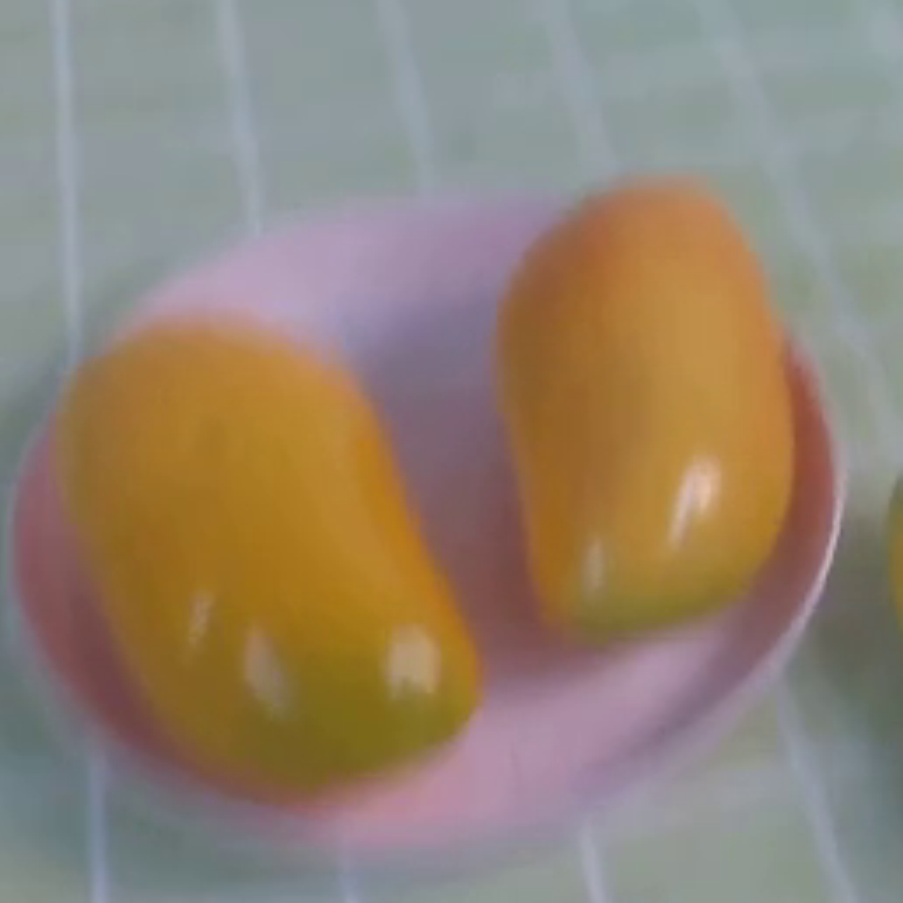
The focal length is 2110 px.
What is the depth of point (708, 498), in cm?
44.4
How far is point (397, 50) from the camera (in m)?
0.633
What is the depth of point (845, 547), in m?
0.489
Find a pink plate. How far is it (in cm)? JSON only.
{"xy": [390, 281], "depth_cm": 54.4}
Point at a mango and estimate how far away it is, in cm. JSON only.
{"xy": [281, 614], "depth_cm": 41.3}
